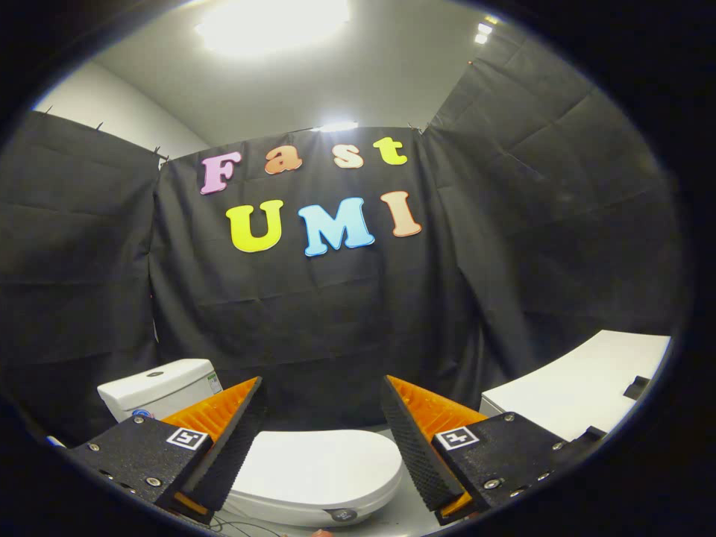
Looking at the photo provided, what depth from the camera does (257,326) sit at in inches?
40.74

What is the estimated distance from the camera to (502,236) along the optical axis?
34.70 inches

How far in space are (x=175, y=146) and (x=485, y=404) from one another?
3.020m

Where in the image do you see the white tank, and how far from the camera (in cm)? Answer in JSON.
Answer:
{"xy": [159, 388], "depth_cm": 29.9}

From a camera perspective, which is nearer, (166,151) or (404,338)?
(404,338)

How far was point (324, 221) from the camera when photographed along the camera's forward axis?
3.992 feet

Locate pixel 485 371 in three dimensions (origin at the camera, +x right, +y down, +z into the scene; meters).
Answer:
(0.585, 0.513, 0.896)

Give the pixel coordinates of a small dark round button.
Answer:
(341,514)

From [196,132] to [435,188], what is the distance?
295.2 centimetres

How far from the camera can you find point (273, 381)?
98.1 centimetres

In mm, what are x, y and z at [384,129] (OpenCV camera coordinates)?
(217, -1122, 1458)

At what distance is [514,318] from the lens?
32.10 inches

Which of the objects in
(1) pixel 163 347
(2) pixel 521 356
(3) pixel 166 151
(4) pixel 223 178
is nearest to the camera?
(2) pixel 521 356

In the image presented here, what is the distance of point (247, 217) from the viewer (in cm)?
119.8

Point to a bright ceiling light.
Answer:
(271, 22)

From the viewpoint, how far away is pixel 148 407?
246 mm

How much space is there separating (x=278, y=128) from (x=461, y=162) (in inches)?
96.37

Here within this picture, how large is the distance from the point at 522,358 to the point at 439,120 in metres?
1.465

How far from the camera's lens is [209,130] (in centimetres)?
215.5
